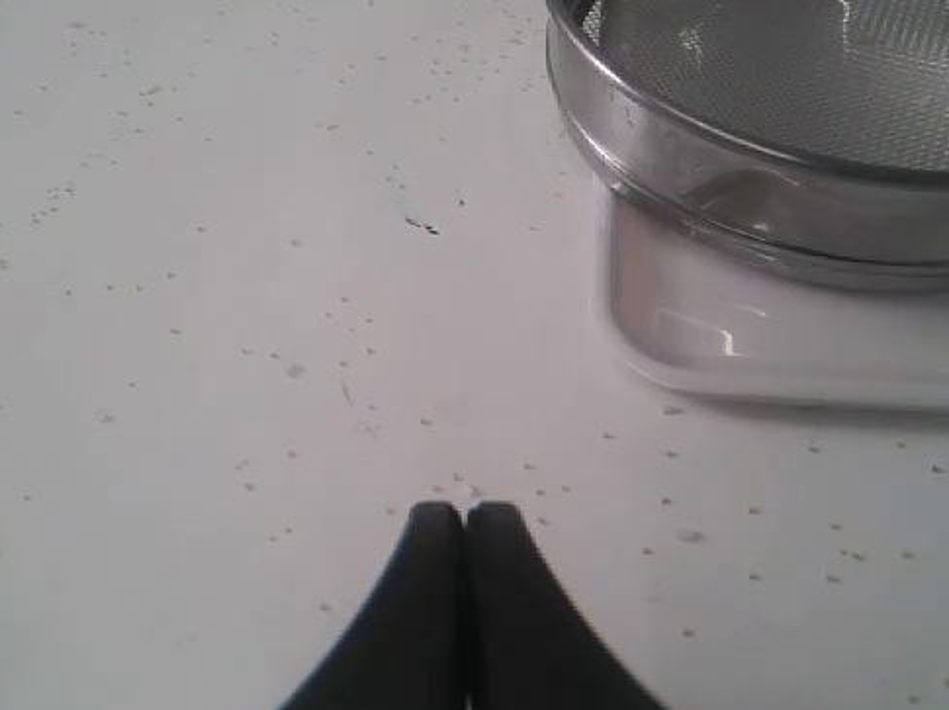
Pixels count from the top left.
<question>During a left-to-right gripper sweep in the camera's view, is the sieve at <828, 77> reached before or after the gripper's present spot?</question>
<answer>after</answer>
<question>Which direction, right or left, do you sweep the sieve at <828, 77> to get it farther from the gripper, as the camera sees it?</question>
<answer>right</answer>
